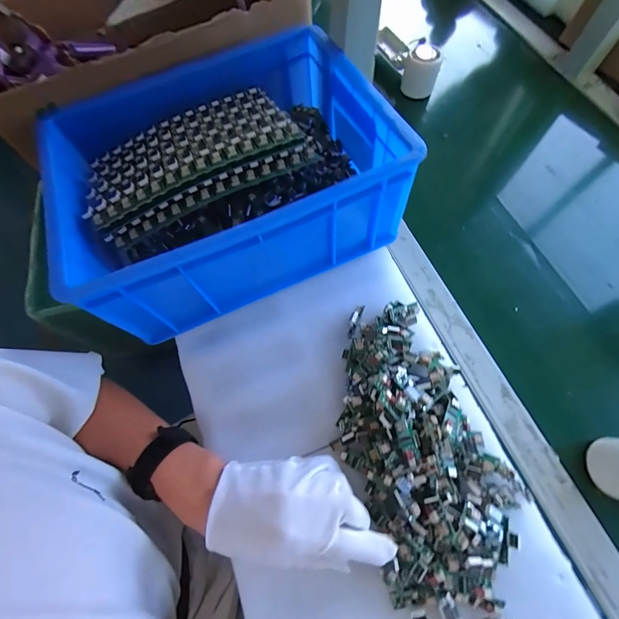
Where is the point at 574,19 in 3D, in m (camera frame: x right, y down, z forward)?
(0.452, -0.495, 0.532)

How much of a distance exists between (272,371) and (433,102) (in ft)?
4.323

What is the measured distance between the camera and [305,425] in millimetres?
321

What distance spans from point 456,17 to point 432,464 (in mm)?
1139

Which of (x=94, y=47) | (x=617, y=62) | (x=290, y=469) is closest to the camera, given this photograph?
(x=290, y=469)

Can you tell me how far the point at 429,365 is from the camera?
309 millimetres

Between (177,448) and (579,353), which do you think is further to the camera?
(579,353)

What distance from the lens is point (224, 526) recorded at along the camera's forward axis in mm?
244

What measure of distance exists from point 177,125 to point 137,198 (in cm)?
12.2

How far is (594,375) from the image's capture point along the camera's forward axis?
0.794 m

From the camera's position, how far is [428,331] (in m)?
0.339

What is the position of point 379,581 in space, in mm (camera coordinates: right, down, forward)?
(61, 234, 268)

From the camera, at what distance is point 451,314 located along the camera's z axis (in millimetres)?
389

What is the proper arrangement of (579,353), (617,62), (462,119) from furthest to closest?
1. (462,119)
2. (579,353)
3. (617,62)

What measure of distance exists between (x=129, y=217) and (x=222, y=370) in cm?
18.3

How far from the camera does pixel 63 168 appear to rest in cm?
34.9

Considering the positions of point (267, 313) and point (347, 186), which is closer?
point (347, 186)

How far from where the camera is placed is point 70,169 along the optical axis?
0.353m

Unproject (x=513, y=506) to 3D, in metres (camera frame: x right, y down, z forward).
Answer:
(0.181, 0.174, 0.276)

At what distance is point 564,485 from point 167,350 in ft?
3.328

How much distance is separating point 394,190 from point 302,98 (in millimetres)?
225

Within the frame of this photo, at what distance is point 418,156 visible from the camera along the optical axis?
0.903 ft

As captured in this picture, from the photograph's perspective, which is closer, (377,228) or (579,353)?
(377,228)
